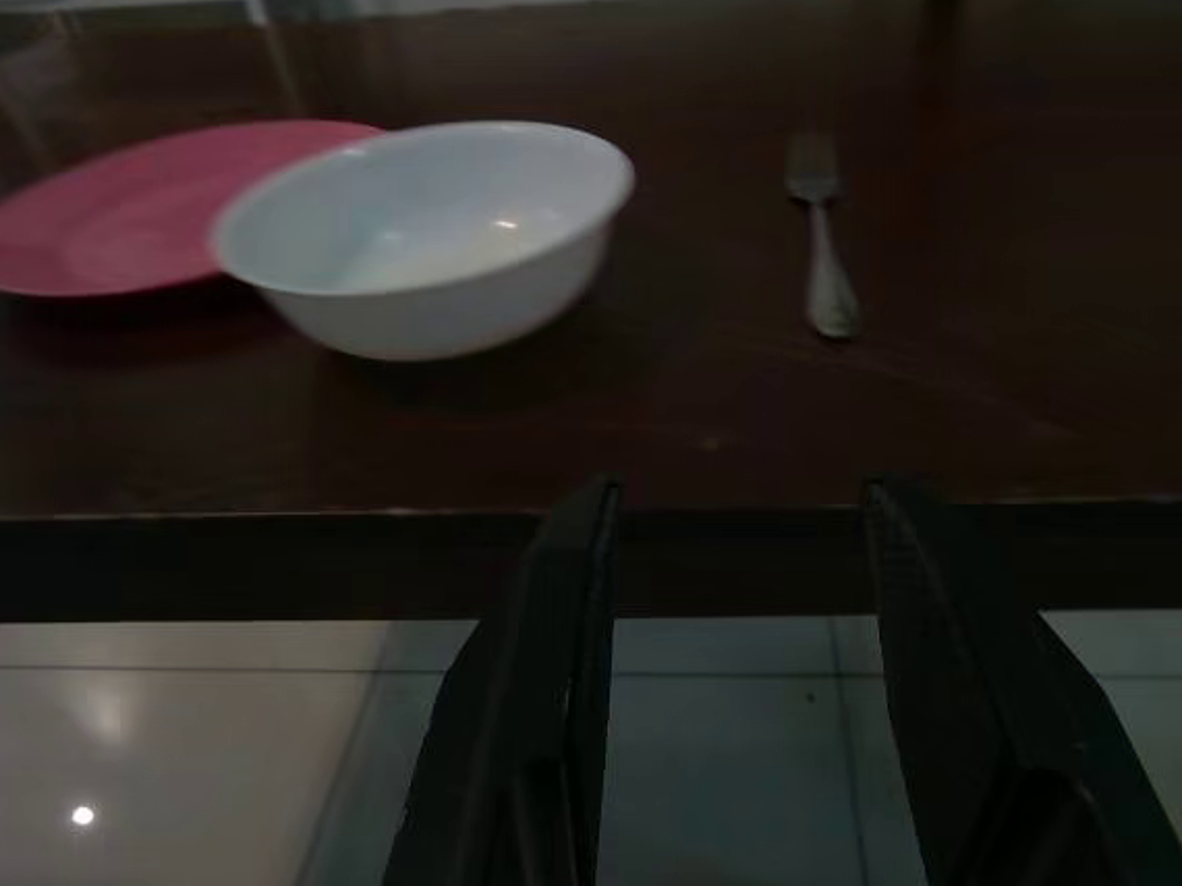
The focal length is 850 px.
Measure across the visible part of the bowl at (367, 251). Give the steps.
Physical size ≈ 13.5 cm
Edges: (225, 272), (617, 216)
Size in pixels = √((617 − 225)² + (272 − 216)²) = 396 px
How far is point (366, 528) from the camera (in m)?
0.253
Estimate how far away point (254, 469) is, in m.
0.270
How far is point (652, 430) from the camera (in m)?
0.272
